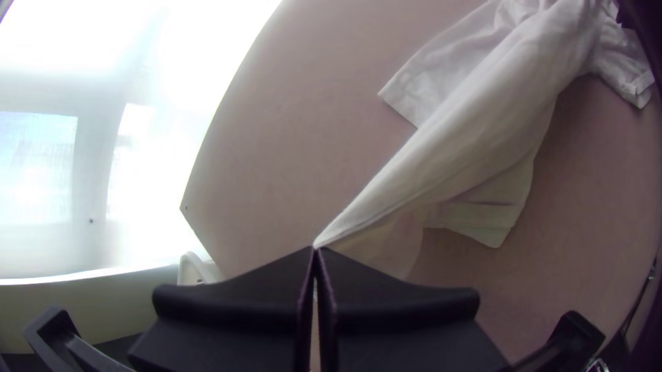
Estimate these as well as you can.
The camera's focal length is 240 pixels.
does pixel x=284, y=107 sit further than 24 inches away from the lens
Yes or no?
No.
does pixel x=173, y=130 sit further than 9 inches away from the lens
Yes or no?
Yes.
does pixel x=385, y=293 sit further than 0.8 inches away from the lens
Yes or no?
Yes.
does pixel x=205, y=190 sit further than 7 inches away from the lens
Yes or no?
Yes.
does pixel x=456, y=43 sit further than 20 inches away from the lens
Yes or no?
No.
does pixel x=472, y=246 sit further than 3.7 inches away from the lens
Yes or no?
Yes.
